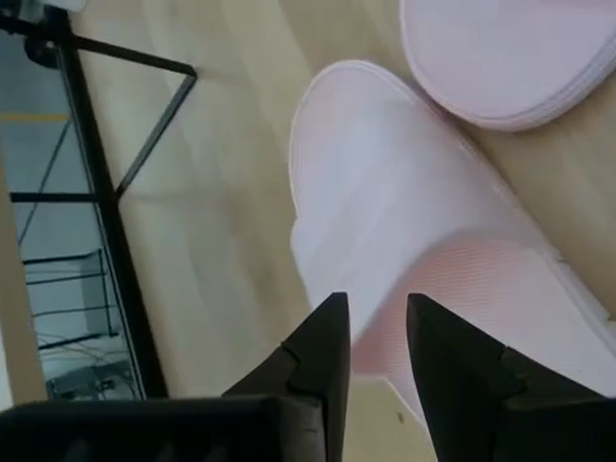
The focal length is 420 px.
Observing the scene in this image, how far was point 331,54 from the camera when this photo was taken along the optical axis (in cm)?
23.7

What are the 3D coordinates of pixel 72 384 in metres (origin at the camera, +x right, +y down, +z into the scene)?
(-1.318, 0.862, 2.401)

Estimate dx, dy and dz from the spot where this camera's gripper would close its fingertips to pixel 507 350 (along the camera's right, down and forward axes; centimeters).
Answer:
(1.7, 0.1, -3.9)

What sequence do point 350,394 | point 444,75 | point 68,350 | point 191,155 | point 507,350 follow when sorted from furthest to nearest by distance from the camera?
point 68,350, point 191,155, point 350,394, point 444,75, point 507,350

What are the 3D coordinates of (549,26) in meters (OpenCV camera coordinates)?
(0.084, -0.071, 0.138)

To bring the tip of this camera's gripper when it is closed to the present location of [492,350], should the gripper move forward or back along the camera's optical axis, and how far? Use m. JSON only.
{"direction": "back", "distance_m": 0.039}

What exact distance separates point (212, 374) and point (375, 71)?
10.78 inches

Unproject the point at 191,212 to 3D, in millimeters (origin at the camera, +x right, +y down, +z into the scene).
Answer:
(-98, -16, 359)

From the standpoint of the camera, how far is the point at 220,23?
316mm

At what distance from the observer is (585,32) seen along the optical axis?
0.131 meters

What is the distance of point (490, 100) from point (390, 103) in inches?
1.76

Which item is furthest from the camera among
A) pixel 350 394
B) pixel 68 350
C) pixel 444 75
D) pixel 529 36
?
pixel 68 350

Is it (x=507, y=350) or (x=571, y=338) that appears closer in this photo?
(x=507, y=350)

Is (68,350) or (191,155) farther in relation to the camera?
(68,350)

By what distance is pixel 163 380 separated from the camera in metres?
0.420

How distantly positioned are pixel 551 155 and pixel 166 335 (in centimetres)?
36.7

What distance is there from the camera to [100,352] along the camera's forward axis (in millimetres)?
2590

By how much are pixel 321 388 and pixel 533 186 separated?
5.54 inches

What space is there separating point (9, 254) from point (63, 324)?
300.1 centimetres

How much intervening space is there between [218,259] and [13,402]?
0.569 feet

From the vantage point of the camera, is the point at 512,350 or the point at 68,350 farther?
the point at 68,350

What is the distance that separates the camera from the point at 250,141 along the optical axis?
296 mm

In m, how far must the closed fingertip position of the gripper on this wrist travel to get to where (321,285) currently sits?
0.077

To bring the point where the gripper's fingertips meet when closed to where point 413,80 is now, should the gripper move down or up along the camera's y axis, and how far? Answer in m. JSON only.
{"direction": "up", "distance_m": 0.094}

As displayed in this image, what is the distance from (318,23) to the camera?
24.4 cm

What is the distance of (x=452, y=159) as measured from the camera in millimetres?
157

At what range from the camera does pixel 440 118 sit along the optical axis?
0.175 m
